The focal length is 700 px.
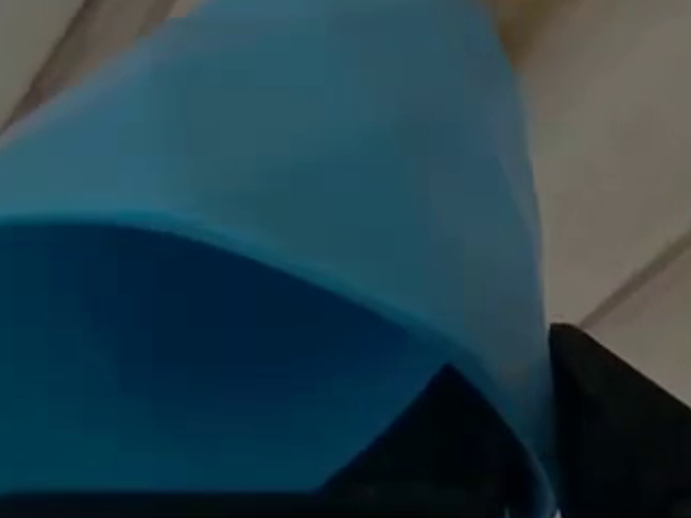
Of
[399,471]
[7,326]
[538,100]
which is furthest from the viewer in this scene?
[538,100]

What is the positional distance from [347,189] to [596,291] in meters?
0.13

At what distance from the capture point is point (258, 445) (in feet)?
0.43

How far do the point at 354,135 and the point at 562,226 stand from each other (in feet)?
0.34

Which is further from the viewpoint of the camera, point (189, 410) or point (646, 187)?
point (646, 187)

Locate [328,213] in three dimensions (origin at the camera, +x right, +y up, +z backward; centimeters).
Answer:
(-0.2, 0.5, -7.6)

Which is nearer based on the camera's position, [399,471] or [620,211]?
[399,471]

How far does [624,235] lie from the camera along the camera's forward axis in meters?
0.18

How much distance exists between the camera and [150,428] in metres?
0.13

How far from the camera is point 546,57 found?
6.02 inches

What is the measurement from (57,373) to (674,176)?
0.14 meters

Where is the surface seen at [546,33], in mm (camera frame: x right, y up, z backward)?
(45, 50, -150)

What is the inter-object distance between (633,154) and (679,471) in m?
0.12

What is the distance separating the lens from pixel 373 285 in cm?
7.1

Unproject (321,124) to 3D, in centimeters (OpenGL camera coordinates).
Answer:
(-0.3, 1.7, -9.0)

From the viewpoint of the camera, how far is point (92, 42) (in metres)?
0.17

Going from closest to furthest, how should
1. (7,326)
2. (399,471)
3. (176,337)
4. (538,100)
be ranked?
(399,471)
(7,326)
(176,337)
(538,100)

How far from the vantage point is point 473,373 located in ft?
0.24

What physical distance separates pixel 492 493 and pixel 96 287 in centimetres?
8.7

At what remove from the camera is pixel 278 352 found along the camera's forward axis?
0.14m

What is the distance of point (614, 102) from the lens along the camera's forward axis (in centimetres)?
15.6

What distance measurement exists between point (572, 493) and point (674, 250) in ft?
0.38

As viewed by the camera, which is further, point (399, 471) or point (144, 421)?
point (144, 421)
